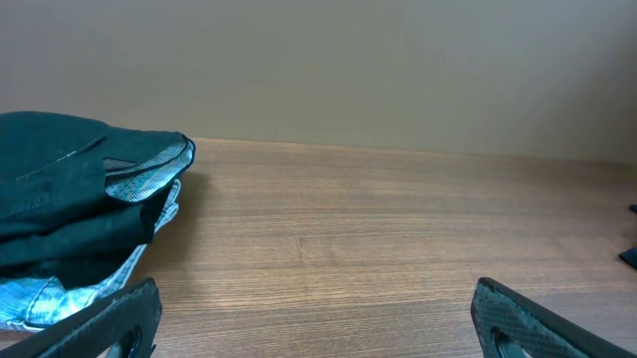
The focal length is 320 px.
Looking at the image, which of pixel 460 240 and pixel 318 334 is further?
pixel 460 240

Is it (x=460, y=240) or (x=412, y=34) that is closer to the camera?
(x=460, y=240)

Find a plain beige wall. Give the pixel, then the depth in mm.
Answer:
(318, 69), 556 mm

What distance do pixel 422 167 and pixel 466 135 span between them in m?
0.16

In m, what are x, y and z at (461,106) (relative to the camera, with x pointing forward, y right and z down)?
(0.650, 0.287, -0.147)

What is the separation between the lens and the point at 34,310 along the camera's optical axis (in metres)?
0.23

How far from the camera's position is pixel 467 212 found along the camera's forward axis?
0.50 metres

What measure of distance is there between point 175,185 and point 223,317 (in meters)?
0.18

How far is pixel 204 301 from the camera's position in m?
0.29

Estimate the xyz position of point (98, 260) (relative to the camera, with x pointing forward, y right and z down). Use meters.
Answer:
(0.245, -0.170, 0.062)

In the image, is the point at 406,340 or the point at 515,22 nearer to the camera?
the point at 406,340

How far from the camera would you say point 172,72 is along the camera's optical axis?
20.38 inches

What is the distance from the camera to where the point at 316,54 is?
0.54 metres

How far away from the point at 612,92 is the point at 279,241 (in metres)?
0.80

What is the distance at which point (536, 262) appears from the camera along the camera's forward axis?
0.41 meters

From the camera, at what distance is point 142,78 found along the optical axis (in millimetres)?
515

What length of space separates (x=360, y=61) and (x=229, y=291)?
1.425ft

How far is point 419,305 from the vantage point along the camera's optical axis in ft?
1.06
